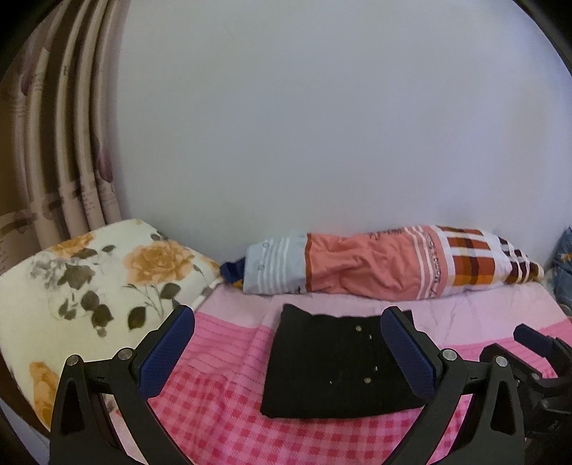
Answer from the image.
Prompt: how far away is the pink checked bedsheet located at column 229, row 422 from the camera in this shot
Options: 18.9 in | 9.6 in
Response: 9.6 in

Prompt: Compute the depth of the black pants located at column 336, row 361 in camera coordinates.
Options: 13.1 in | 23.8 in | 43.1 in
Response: 13.1 in

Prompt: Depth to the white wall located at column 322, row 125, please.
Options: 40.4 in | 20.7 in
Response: 20.7 in

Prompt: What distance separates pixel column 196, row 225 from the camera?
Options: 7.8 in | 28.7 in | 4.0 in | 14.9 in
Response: 28.7 in

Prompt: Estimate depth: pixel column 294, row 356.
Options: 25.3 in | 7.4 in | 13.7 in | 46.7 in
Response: 13.7 in

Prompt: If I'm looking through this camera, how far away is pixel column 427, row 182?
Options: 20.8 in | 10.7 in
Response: 20.8 in

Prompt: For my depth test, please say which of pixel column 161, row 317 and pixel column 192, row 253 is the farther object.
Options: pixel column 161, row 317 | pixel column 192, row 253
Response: pixel column 192, row 253

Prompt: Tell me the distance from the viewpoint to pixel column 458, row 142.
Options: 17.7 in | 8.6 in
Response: 17.7 in

